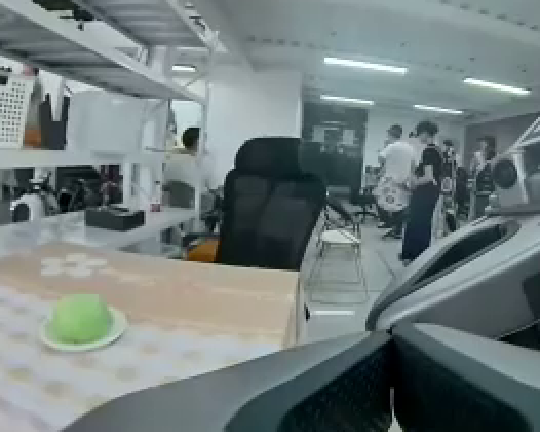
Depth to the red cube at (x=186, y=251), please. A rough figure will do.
Red cube not found

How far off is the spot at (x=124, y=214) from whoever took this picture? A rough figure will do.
166 centimeters

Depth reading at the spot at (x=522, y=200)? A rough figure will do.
13 centimeters

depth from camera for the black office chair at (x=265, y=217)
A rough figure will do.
130 centimeters

